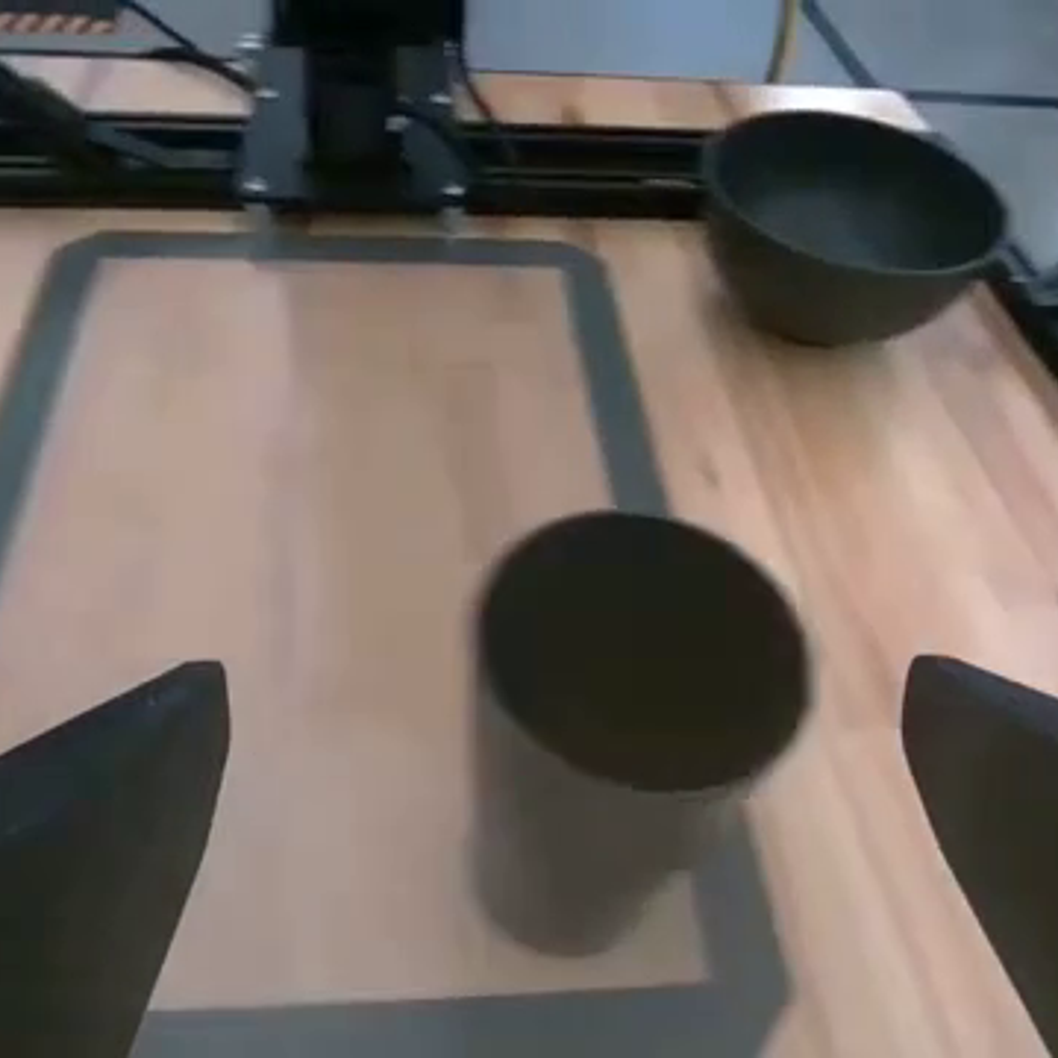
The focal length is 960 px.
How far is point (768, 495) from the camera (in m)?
0.424
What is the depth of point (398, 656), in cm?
35.5
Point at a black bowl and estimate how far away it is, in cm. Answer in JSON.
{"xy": [850, 213], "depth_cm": 52.1}
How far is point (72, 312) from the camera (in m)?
0.466
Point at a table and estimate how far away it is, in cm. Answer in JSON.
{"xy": [345, 677], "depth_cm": 34.8}
